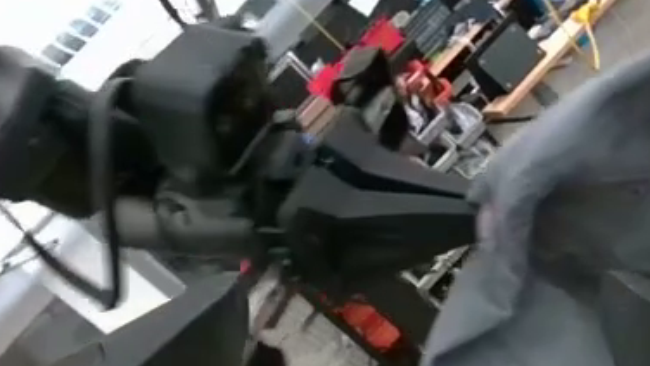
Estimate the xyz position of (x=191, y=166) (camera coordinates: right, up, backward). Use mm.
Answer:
(-55, 7, -235)

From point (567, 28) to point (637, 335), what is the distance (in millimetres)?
2403

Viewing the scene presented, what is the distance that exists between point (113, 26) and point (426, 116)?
9.105ft

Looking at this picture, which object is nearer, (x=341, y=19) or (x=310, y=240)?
(x=310, y=240)

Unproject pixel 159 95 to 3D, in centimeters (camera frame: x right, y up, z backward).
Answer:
(-6.1, 3.2, -21.4)

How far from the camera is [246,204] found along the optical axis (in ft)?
0.776

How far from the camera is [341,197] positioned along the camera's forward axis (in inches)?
8.64

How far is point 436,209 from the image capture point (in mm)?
207

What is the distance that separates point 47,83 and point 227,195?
85 millimetres

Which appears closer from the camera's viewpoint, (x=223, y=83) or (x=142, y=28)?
(x=223, y=83)

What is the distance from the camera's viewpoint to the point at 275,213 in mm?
234

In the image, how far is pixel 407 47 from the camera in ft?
7.329

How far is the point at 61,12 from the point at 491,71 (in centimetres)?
310.2

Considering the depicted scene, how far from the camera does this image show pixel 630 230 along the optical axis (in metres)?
0.176

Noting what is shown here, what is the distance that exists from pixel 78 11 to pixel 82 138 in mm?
4261

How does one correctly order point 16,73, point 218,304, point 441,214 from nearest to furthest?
point 218,304 → point 441,214 → point 16,73

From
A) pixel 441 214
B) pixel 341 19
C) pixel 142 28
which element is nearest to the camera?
pixel 441 214

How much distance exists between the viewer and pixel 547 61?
2177 millimetres

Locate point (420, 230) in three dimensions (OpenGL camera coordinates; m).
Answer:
(0.037, -0.018, -0.212)

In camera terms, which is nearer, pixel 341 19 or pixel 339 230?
pixel 339 230

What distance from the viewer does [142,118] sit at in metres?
0.224

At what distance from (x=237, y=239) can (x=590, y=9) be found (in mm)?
2293

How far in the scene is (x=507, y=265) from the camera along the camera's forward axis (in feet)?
0.593
